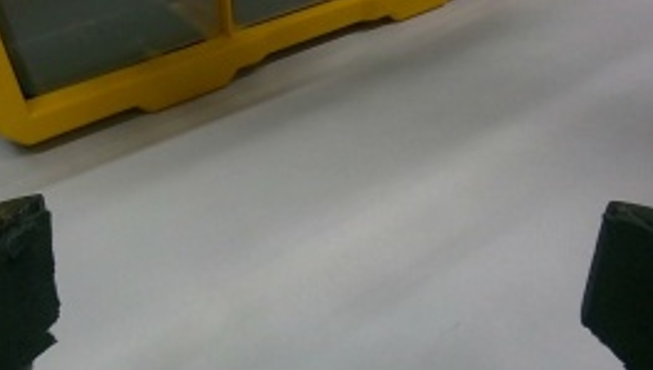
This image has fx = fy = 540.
What's the depth of the organizer @ [152, 88] in this frame?
(1) 0.285 m
(2) 0.168 m
1
How far would I have to move to get from the organizer @ [152, 88] to point [319, 145] in a straight line?
(1) 0.054 m
(2) 0.018 m
(3) 0.031 m
(4) 0.096 m
4
which one closer to camera, point [279, 88] or point [110, 234]?
(1) point [279, 88]
(2) point [110, 234]
2
If I'm looking through this camera, how far away is point [396, 209]?
(1) 0.541 m
(2) 0.246 m
(3) 1.189 m
(4) 0.112 m
2
Which of these two is further from the camera: point [70, 172], point [443, 11]?
(1) point [70, 172]
(2) point [443, 11]
2
Could you work out the distance between point [279, 88] and point [396, 209]?
(1) 0.116 m
(2) 0.071 m
1
